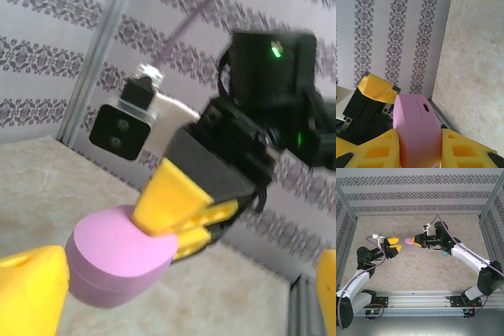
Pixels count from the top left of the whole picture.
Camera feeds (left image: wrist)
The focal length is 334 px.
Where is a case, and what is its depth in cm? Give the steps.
Position in the image: (118, 263)
Edge pixels: (74, 231), (151, 284)
Size in the image = sqrt((151 - 74)**2 + (284 - 231)**2) = 93 px
True size ~ 4.1 cm
Depth = focal length * true size / size in the image = 334 * 4.1 / 93 = 14.7 cm
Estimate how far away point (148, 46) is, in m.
0.859
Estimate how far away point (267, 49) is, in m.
0.255
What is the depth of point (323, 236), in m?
0.777
